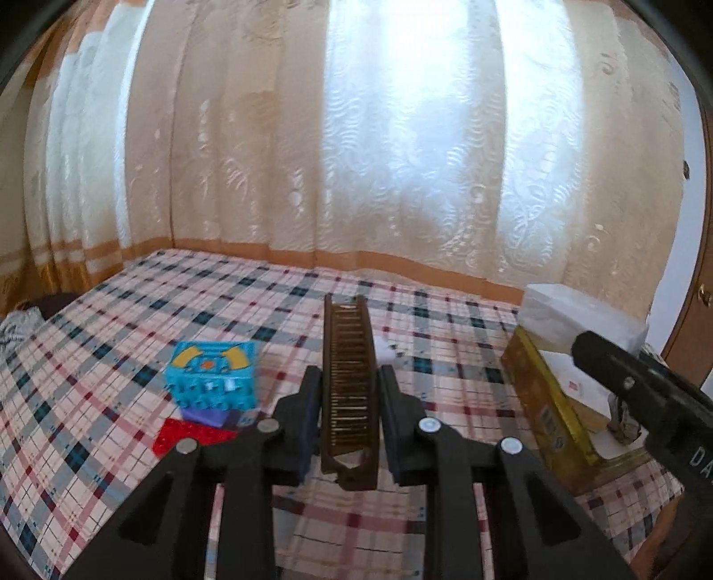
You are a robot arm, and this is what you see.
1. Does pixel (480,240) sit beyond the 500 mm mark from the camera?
no
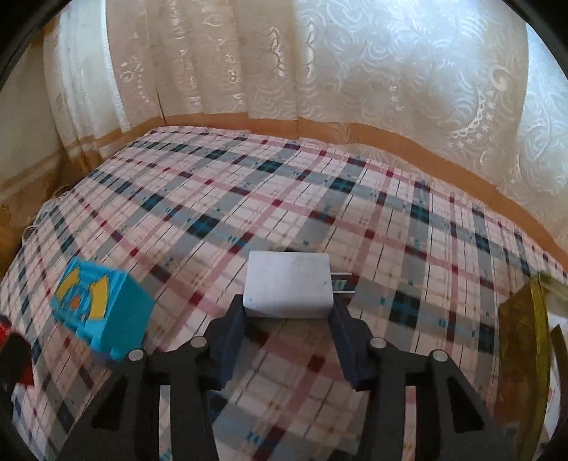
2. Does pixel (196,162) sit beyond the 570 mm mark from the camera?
no
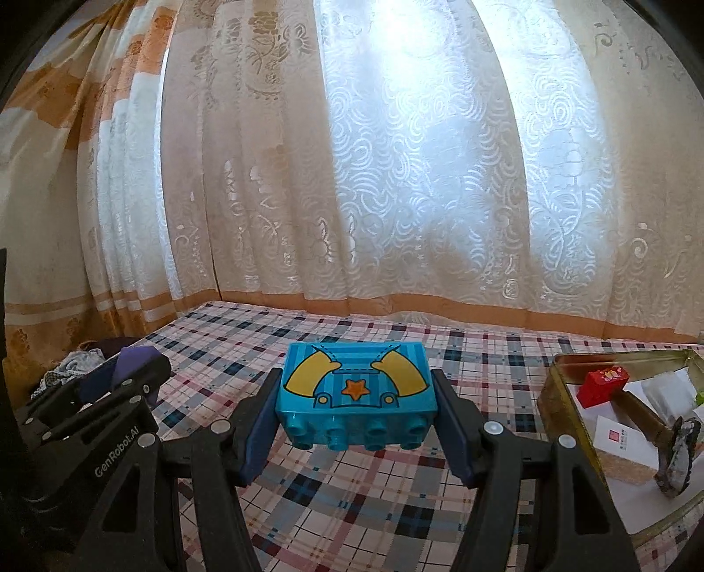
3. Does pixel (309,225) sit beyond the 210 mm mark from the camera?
yes
